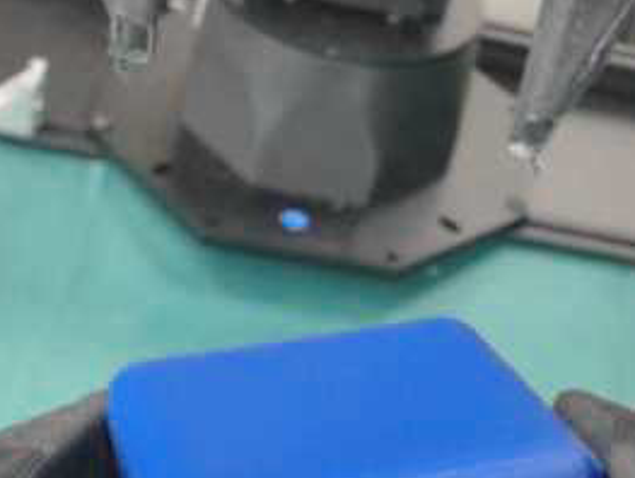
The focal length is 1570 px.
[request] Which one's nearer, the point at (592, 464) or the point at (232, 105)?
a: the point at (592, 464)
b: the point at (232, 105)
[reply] a
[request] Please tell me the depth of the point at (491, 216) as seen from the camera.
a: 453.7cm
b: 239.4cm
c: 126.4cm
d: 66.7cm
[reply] d
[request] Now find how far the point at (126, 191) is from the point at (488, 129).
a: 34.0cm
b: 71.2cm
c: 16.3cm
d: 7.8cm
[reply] c
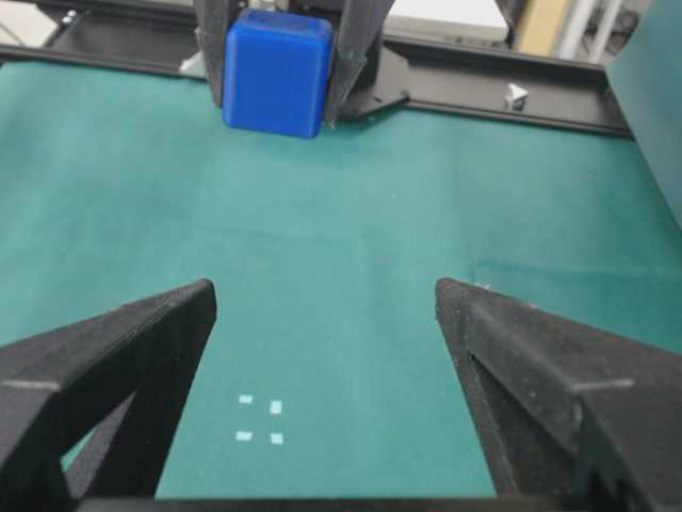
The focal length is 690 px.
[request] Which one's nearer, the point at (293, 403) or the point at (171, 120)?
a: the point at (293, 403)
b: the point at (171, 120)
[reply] a
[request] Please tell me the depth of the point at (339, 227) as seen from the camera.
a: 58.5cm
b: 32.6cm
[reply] a
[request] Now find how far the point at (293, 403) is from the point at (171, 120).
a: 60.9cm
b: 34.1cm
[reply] b
